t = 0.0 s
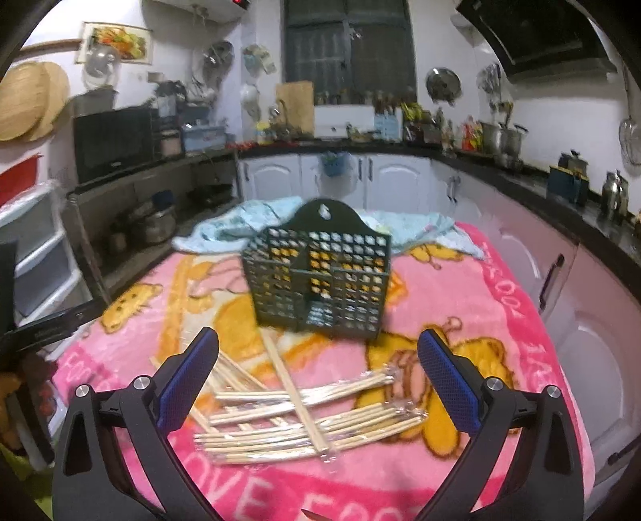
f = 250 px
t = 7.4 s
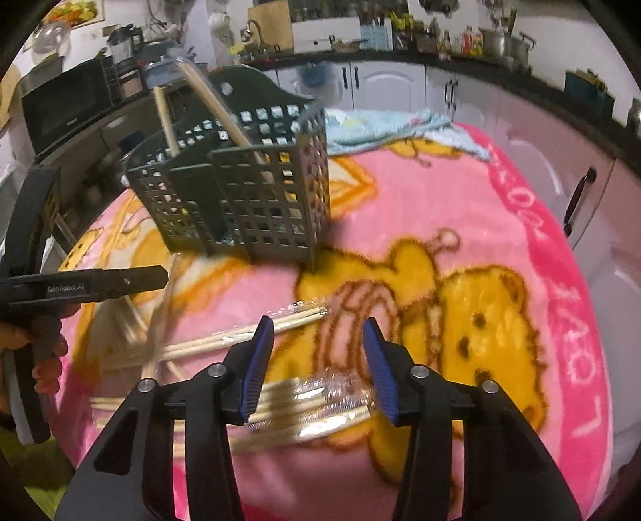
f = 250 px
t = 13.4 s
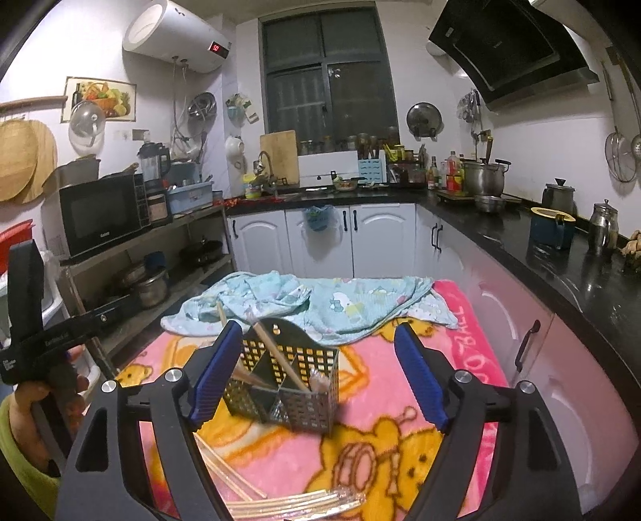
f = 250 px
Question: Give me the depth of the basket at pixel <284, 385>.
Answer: 28.5 centimetres

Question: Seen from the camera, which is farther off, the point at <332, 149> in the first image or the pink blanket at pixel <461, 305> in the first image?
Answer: The point at <332, 149> in the first image

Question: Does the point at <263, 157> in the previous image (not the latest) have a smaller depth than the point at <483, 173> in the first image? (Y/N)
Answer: Y

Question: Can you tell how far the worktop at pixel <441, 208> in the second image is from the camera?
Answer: 23.6 centimetres

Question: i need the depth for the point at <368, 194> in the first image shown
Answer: 148.0 centimetres

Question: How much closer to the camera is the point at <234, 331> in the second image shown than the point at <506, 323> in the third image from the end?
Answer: 12.1 centimetres

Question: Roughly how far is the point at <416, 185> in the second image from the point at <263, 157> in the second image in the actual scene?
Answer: 20.5 centimetres

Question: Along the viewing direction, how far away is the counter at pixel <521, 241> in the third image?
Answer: 46.7 centimetres

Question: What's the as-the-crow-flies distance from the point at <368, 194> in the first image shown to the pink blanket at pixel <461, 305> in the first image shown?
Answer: 124.3 centimetres

